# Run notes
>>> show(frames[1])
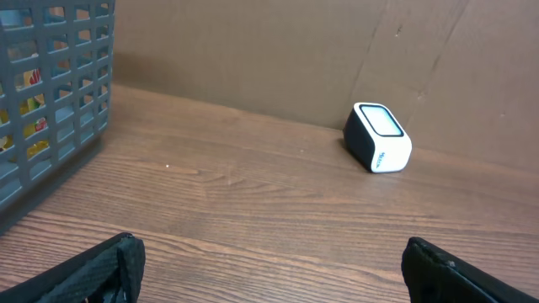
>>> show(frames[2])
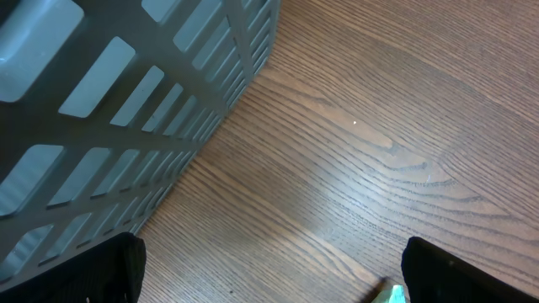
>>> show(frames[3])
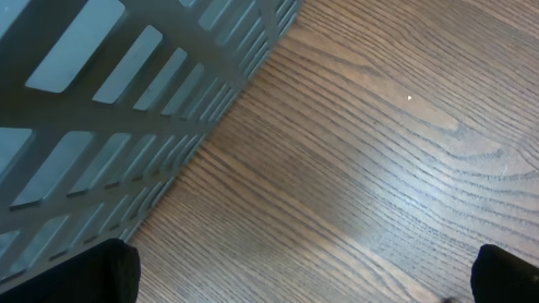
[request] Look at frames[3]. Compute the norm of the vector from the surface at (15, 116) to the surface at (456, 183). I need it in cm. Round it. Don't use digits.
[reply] twenty-seven centimetres
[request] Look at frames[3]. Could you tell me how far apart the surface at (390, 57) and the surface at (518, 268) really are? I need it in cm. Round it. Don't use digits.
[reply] twenty-three centimetres
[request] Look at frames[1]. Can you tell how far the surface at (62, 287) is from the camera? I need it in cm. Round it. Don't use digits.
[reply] six centimetres
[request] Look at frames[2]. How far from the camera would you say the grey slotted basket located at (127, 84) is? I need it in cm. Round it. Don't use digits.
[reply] ten centimetres
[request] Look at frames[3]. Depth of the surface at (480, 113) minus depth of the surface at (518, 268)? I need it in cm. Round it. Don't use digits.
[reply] nineteen centimetres
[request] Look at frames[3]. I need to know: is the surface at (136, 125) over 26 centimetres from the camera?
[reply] no
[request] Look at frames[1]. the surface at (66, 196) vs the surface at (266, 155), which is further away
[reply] the surface at (266, 155)
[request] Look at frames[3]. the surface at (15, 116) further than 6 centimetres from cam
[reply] yes
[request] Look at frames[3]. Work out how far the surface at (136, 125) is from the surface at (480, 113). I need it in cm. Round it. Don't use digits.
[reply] twenty-five centimetres
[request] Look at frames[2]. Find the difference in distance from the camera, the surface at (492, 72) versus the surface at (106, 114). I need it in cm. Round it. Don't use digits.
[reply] eighteen centimetres
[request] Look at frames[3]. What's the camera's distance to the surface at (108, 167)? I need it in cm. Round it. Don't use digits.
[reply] seventeen centimetres
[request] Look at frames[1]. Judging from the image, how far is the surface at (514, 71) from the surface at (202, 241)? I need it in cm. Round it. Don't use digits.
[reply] sixty-eight centimetres
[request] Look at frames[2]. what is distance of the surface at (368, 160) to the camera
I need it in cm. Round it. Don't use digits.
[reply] twenty-eight centimetres
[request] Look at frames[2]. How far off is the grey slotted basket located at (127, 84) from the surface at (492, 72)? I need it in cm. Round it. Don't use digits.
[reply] thirty-four centimetres
